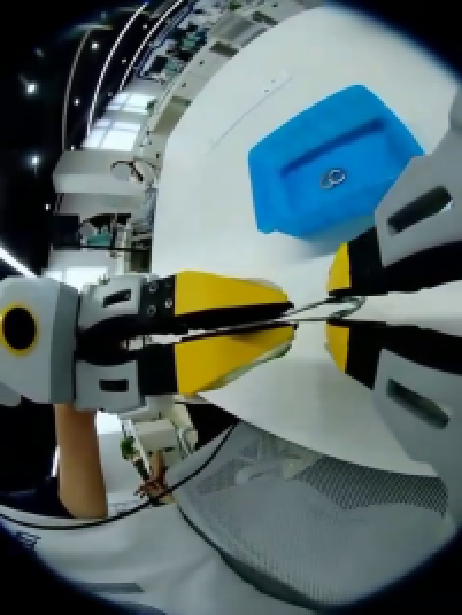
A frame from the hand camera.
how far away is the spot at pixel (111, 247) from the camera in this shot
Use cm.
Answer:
157.8 centimeters
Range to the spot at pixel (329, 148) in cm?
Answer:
15.9 centimeters
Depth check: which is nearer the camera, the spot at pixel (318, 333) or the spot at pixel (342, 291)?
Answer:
the spot at pixel (342, 291)
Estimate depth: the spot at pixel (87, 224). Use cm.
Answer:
162.8 centimeters
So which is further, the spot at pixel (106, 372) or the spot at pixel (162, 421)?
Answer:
the spot at pixel (162, 421)
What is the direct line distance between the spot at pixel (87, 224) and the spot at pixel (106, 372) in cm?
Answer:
235.5 centimeters
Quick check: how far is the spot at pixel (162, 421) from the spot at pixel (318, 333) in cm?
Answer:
369.5 centimeters
